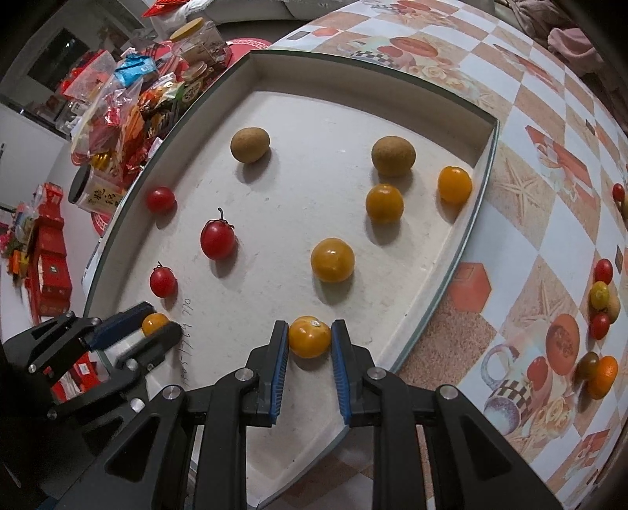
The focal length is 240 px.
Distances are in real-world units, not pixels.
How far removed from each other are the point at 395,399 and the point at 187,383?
5.76 inches

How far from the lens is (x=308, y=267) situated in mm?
138

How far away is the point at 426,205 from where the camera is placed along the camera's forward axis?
13.0cm

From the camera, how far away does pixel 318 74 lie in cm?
15.0

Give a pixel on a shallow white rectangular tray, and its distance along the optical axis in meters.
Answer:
(448,270), 0.095 meters

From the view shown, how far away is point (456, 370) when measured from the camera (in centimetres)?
11.4

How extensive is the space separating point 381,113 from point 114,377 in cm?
23.9

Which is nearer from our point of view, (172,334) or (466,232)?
(466,232)

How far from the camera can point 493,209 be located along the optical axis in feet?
0.397

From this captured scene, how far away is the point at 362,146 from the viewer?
0.472 ft

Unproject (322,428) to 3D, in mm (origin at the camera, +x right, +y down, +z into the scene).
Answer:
(8, 97, 122)

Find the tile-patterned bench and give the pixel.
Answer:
(557, 130)

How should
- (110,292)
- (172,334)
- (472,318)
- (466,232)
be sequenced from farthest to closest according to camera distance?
(110,292), (172,334), (472,318), (466,232)

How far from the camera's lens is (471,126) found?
112mm

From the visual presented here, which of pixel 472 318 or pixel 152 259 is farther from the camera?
pixel 152 259

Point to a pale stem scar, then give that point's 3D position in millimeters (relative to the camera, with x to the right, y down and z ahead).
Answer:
(315, 323), at (4, 28, 119)

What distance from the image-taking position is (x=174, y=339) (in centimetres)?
14.0

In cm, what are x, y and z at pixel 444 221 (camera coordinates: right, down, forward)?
(8.2, -2.8, 12.6)

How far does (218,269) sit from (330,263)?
3.01 inches

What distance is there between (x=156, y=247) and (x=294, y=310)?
12.7 cm
